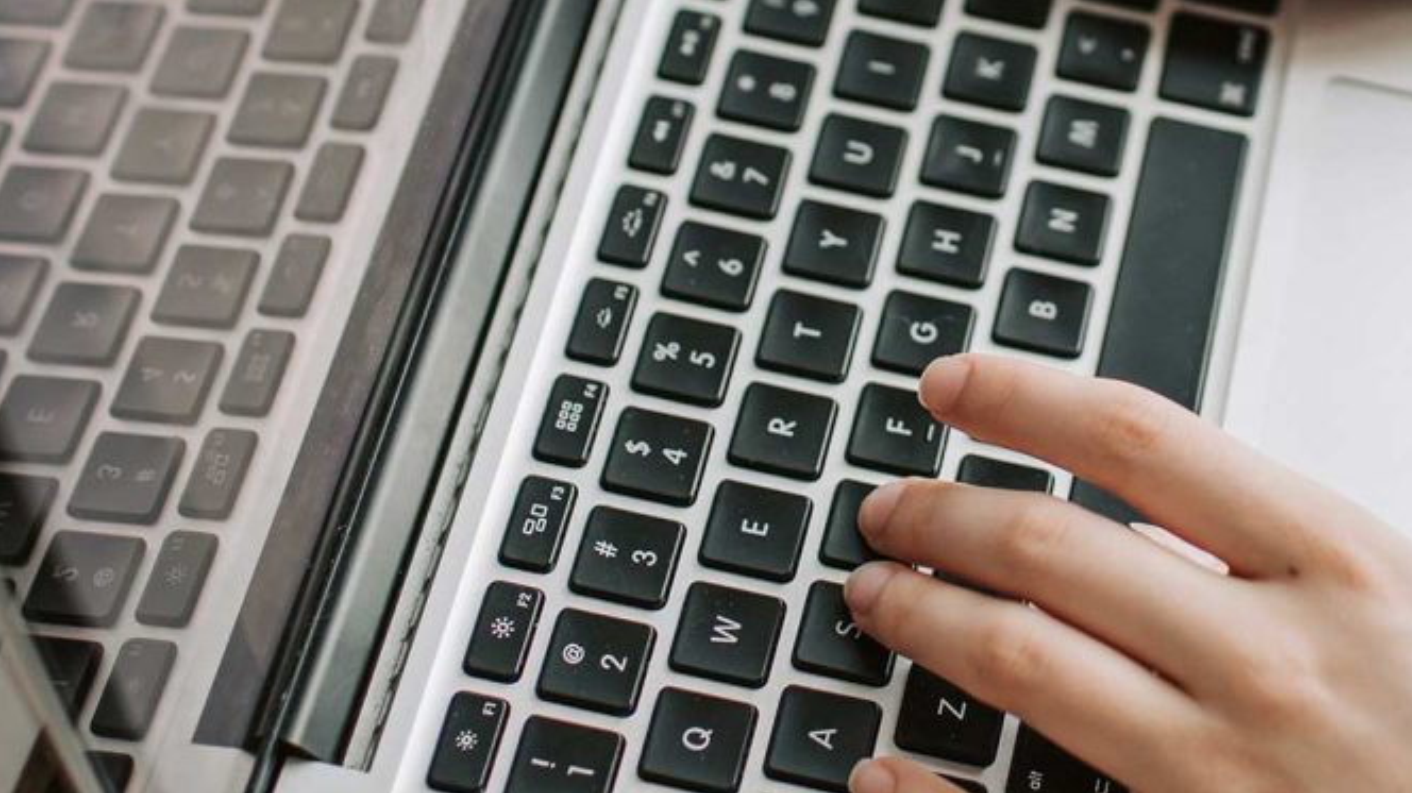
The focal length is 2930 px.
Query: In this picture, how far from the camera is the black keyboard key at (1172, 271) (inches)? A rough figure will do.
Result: roughly 22 inches
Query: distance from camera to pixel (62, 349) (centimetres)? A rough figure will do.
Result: roughly 43 centimetres
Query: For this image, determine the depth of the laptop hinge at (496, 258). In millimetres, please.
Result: roughly 539 millimetres
